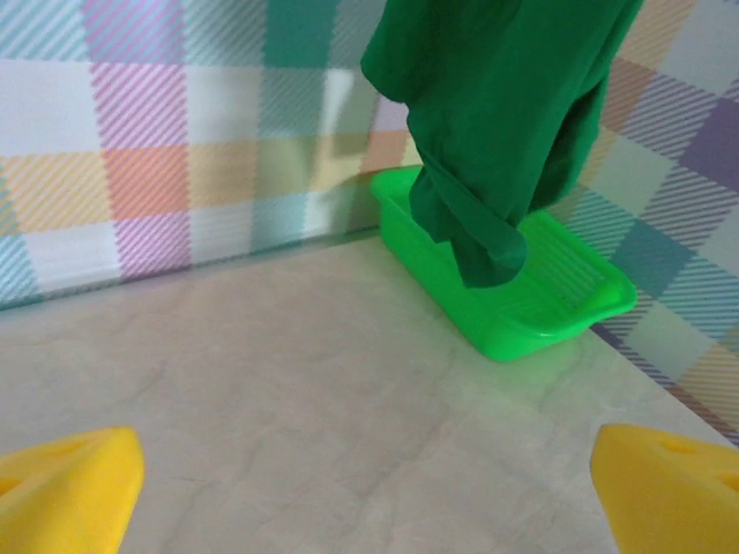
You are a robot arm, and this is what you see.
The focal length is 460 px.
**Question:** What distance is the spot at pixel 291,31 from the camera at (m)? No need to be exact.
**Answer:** 0.51 m, roughly.

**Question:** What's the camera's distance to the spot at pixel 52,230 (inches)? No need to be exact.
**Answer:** Around 19 in.

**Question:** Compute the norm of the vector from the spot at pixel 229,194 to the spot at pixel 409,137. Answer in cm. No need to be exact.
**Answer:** I get 30 cm.

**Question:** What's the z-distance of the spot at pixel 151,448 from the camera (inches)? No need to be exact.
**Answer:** 16 in, roughly.

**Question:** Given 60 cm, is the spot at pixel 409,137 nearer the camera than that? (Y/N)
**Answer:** N.

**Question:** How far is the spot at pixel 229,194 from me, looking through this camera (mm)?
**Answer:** About 589 mm.

